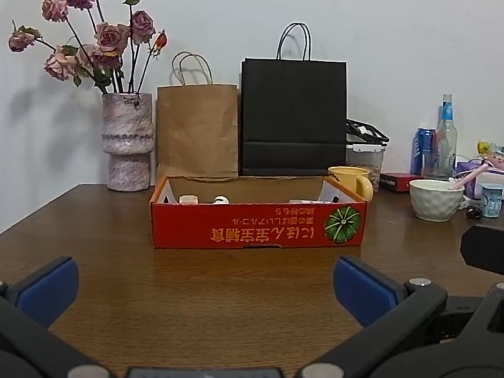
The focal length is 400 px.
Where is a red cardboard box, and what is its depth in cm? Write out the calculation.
Location: (258, 215)
Opposite edges: (151, 212), (365, 212)
Apparent span = 365 - 151 = 214 px
Actual span ≈ 32.9 cm
Depth = focal length * actual span / apparent span = 400 * 32.9 / 214 = 61.5 cm
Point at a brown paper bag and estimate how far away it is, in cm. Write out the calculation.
Location: (195, 118)
Opposite edges: (156, 115), (237, 115)
Apparent span = 237 - 156 = 81 px
Actual span ≈ 21.0 cm
Depth = focal length * actual span / apparent span = 400 * 21.0 / 81 = 103.7 cm
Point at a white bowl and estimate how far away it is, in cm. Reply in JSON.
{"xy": [434, 203], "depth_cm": 68.6}
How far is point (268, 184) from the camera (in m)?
0.808
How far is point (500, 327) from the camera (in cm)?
7.3
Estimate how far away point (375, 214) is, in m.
0.768
